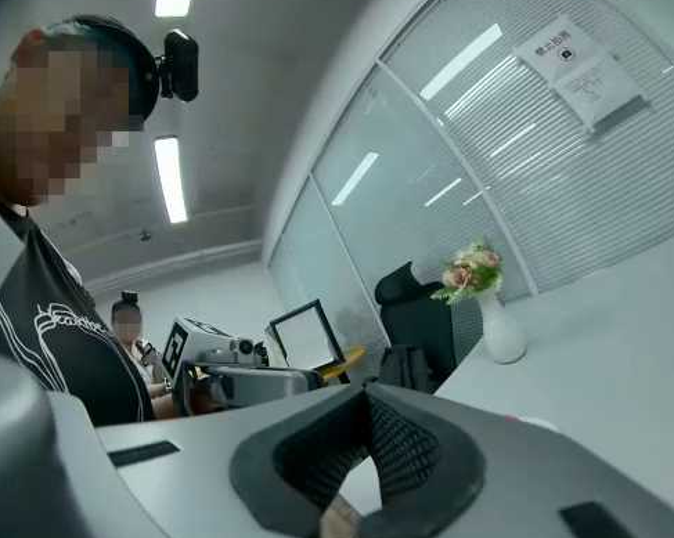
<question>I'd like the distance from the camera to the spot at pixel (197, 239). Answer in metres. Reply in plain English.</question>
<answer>Close to 3.50 meters.</answer>
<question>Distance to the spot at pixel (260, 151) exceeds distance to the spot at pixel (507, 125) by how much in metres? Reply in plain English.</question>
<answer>About 2.31 meters.</answer>
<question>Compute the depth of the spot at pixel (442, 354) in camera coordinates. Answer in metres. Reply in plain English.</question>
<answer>Looks like 0.83 meters.</answer>
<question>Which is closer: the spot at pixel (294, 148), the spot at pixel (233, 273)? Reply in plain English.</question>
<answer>The spot at pixel (294, 148) is closer.</answer>
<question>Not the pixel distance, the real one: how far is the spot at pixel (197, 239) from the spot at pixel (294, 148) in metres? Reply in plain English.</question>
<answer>That's roughly 2.53 meters.</answer>
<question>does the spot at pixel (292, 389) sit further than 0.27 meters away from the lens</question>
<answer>nope</answer>
